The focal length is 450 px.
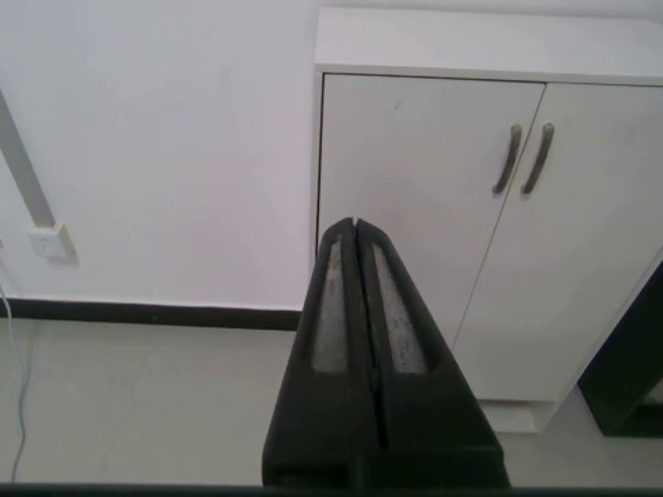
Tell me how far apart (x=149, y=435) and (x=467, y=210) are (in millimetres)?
720

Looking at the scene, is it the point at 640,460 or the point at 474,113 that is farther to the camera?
the point at 640,460

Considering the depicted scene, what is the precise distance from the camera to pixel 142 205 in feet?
2.71

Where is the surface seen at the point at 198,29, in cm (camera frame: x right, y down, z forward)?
(-19.0, -31.1, 63.8)

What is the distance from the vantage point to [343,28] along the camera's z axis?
20.48 inches

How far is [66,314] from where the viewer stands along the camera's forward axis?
101.2cm

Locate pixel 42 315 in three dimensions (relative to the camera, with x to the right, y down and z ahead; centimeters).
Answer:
(-67.0, 15.5, 101.7)

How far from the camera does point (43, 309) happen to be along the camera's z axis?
1.00 meters

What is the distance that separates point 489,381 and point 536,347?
113 millimetres

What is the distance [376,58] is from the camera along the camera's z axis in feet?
1.43

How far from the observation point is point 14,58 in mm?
660

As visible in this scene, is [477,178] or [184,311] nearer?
[477,178]

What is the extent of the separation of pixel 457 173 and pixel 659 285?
19.49 inches

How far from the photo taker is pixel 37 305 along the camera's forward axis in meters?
1.00

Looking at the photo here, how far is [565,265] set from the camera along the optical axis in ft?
1.97

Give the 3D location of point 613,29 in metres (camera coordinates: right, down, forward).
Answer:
(0.361, -0.280, 0.589)

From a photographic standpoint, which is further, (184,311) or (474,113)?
(184,311)

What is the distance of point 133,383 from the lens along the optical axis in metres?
0.93

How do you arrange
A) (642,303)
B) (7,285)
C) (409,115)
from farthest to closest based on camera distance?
(7,285)
(642,303)
(409,115)

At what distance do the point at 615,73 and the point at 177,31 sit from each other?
549 millimetres

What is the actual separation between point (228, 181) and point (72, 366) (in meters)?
0.55

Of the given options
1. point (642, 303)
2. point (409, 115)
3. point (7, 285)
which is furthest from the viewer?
point (7, 285)

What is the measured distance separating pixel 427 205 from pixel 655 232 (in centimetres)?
29.2
